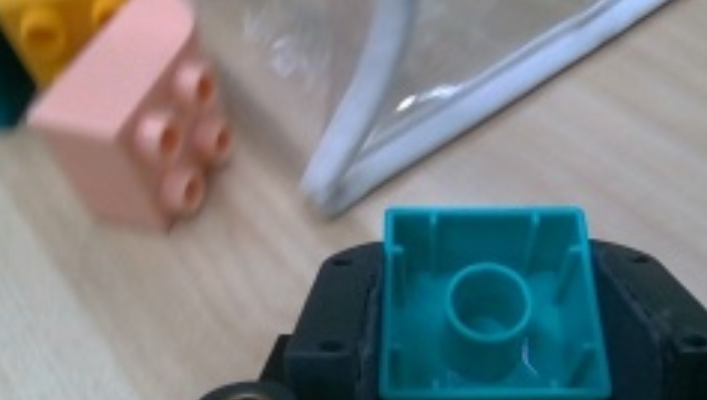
From the camera's viewpoint, the closer of the surface at (76,374) and the surface at (630,353) is the surface at (630,353).
Along the camera's viewing axis, the surface at (162,294) is 144 mm out.
The range offset of the surface at (553,22) beyond the surface at (73,88) is 52 mm.
The z-distance from the camera to the surface at (630,201) is 148 mm.
distance from the surface at (162,294) to the surface at (76,374) is roughly 23 mm
